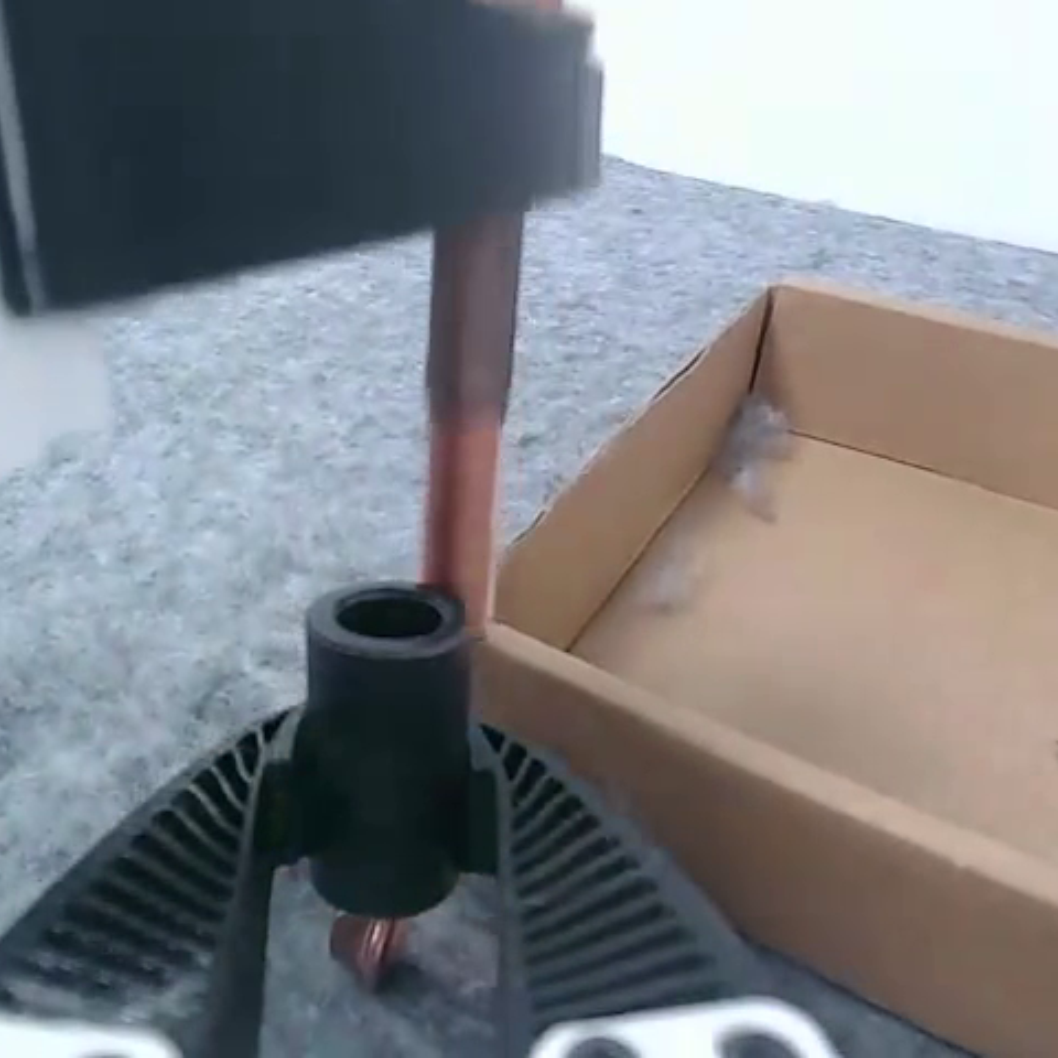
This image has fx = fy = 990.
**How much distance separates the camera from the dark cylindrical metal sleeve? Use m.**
0.11 m.

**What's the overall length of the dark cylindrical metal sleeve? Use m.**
0.04 m.

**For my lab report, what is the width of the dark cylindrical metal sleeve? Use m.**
0.02 m.

